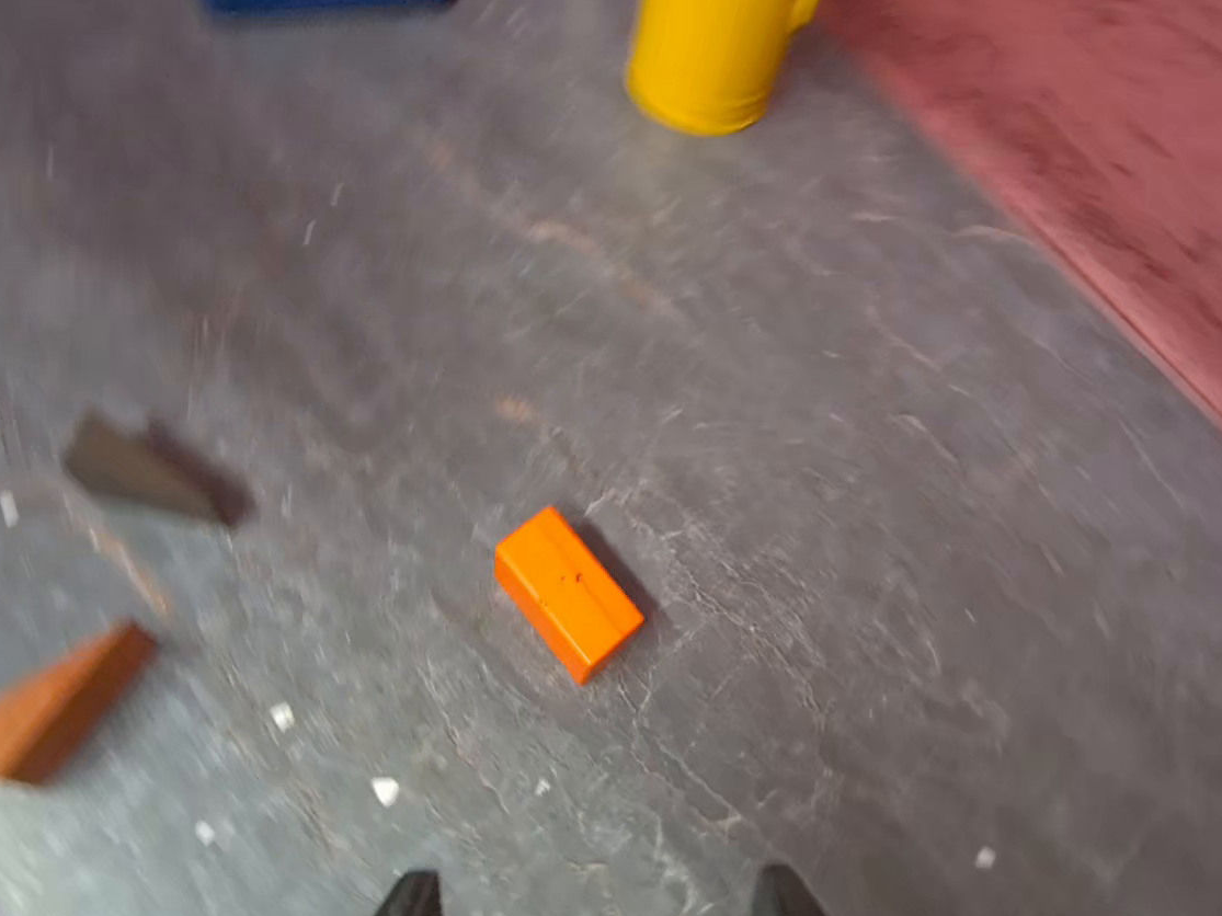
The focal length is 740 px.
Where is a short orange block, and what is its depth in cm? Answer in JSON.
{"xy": [574, 605], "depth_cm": 28.9}
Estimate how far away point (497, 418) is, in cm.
35.7
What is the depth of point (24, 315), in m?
0.352
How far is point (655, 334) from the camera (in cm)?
39.0
